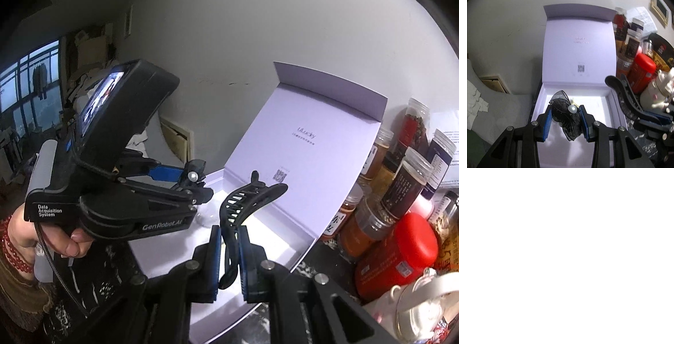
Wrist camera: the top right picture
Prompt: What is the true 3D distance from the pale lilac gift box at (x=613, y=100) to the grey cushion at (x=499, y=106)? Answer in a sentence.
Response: They're about 76 centimetres apart.

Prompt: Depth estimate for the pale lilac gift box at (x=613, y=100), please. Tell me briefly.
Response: Somewhere near 24 centimetres.

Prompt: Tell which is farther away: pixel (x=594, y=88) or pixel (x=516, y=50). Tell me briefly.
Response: Farther: pixel (x=516, y=50)

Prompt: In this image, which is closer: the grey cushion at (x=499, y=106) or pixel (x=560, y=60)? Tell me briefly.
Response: Should be pixel (x=560, y=60).

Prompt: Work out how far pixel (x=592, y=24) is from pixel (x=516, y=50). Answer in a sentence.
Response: I'd say 43 centimetres.

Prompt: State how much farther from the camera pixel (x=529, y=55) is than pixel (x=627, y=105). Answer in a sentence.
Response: Pixel (x=529, y=55) is 35 centimetres farther back.

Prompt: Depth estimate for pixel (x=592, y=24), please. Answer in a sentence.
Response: The depth is 22 centimetres.

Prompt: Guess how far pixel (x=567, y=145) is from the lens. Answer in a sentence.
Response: The depth is 17 centimetres.

